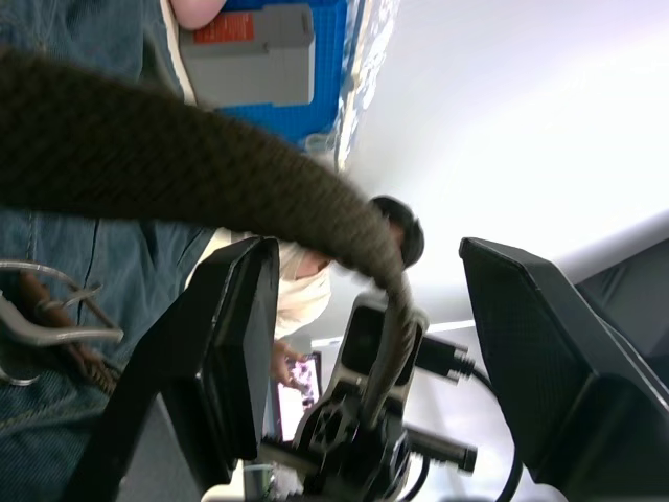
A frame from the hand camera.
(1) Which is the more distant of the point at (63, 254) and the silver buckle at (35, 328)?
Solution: point at (63, 254)
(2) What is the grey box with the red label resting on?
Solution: A bright blue surface.
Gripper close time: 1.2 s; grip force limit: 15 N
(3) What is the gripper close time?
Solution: The gripper close time is 1.2 s.
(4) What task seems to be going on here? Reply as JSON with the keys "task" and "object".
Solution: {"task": "handling a belt near denim clothing", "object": "woven belt"}
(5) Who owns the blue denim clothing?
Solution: Can't tell from the photo.
